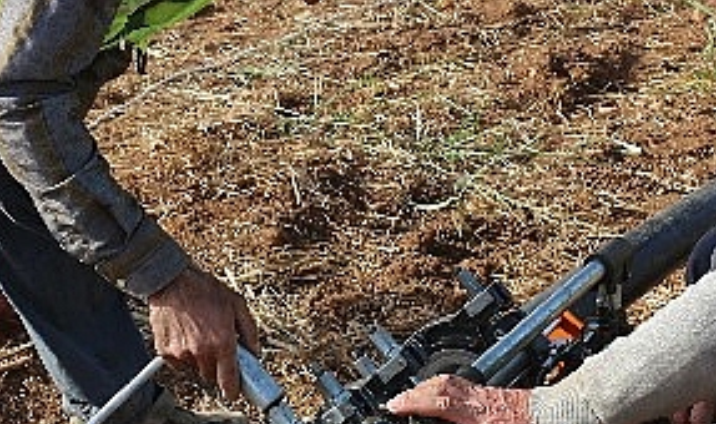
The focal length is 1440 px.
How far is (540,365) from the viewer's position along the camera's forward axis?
2907 mm

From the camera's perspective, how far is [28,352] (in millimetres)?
3922

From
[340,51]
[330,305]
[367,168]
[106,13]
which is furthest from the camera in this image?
[340,51]

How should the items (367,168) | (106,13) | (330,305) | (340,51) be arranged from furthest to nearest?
1. (340,51)
2. (367,168)
3. (330,305)
4. (106,13)

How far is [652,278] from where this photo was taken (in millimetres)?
3435

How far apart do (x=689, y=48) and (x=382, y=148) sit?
1748 mm

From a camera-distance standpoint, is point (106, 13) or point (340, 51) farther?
point (340, 51)

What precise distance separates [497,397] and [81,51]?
89cm

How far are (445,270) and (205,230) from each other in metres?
0.76

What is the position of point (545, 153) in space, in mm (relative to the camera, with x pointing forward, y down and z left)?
(4999, -205, -652)

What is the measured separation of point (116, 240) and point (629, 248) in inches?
51.3

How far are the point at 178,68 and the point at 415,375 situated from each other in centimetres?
352

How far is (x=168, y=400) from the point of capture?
11.2ft

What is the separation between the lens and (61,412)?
12.1 feet

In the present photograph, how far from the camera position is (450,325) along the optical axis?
116 inches

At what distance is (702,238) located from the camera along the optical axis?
339 centimetres

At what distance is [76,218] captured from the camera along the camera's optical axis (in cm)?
249

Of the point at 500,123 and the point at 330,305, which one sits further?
the point at 500,123

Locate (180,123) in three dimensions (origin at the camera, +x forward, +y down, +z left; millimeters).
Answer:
(5354, -323, 642)

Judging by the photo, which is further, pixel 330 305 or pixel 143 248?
pixel 330 305

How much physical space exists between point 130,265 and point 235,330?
0.74 ft

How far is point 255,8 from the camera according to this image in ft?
22.9

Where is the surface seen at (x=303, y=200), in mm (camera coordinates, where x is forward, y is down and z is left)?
(4611, -36, 171)
